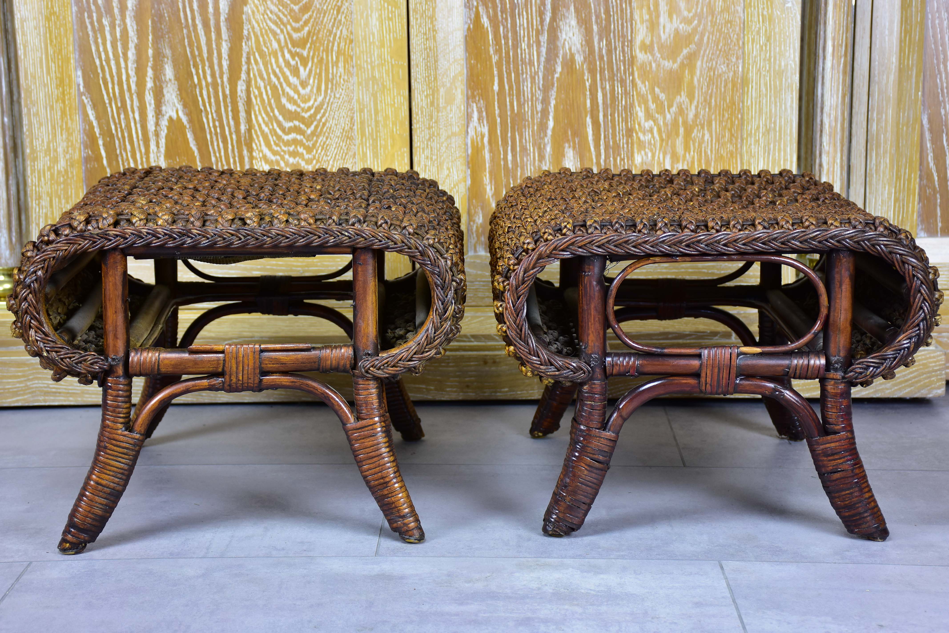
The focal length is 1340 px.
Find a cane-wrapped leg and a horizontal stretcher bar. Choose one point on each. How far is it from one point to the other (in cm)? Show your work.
Cane-wrapped leg: at (839, 416), depth ≈ 157.6 cm
Horizontal stretcher bar: at (217, 359), depth ≈ 156.0 cm
Gap across the image ≈ 73.1 cm
Depth gap = 157.6 - 156.0 = 1.6 cm
Straight-line distance = √(gap across the image² + depth gap²) = √(73.1² + 1.6²) = 73.1 cm
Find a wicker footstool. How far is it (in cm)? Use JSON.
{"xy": [239, 228], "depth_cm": 150.4}
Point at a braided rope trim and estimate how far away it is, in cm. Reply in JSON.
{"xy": [235, 241], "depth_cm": 150.2}
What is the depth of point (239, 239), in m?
1.503
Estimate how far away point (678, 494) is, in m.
1.745
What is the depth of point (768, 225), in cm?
151.2
